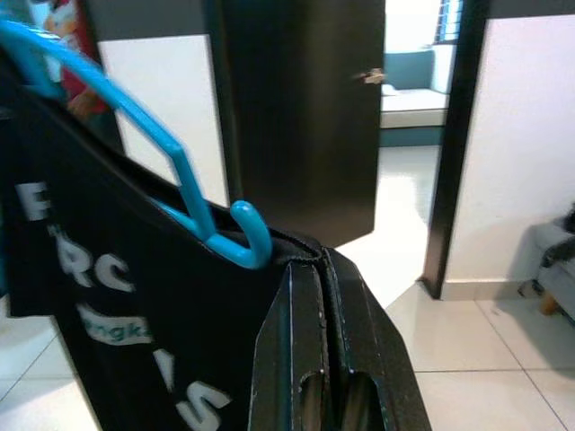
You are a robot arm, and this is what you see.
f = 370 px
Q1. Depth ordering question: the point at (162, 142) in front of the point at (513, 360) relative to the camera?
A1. Yes

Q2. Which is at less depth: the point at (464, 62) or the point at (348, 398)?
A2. point at (348, 398)

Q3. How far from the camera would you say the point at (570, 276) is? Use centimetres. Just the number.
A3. 104.2

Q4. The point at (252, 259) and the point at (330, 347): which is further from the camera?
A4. point at (252, 259)

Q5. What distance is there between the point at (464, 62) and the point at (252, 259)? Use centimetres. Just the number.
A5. 121.4

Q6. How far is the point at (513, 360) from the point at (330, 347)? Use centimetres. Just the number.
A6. 131.0

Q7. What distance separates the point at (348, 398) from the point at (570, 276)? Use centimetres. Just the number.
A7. 127.4

